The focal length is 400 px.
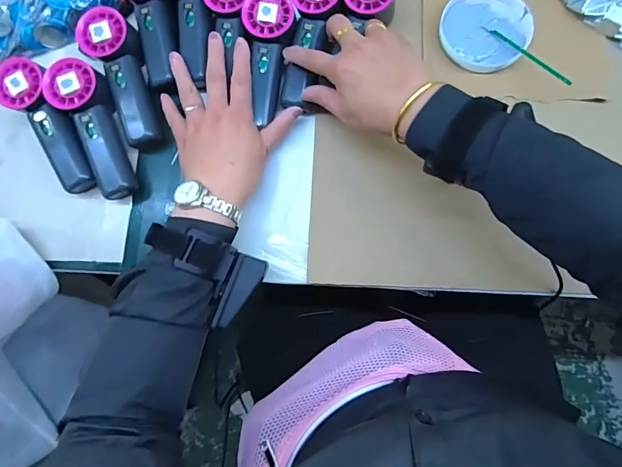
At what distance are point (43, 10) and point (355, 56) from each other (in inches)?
15.80

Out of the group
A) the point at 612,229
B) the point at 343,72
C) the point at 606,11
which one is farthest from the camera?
the point at 606,11

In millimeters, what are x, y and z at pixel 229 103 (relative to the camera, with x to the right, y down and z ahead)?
(-84, -139, 415)

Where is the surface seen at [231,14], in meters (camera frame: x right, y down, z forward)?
(-0.089, -0.248, 0.433)

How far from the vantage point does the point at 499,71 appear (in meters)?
0.418

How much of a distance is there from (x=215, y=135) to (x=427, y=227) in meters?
0.245

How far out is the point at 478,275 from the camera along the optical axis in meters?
0.418

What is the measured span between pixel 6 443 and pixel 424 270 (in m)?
0.556

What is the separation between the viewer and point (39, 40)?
0.497 metres

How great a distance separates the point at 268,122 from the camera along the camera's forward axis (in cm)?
43.2

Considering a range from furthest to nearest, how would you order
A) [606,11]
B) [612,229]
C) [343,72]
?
[606,11] > [343,72] > [612,229]

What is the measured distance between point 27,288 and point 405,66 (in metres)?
0.440

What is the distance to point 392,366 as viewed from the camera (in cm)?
42.9

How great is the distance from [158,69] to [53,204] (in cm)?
19.4

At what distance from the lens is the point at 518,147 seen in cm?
27.5

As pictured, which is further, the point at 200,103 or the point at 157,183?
the point at 157,183

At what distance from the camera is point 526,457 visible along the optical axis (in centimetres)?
22.5

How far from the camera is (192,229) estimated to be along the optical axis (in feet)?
1.187

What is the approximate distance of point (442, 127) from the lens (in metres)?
0.300

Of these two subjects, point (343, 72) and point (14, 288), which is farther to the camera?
point (14, 288)

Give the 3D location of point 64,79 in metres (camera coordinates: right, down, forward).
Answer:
(-0.264, -0.169, 0.438)
